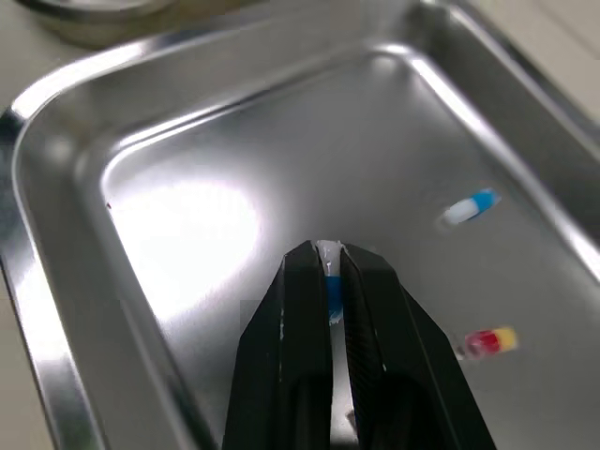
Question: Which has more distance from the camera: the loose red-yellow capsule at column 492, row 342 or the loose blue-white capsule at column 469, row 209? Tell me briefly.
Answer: The loose blue-white capsule lies farther out.

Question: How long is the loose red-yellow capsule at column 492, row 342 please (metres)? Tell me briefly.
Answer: 0.019 m.

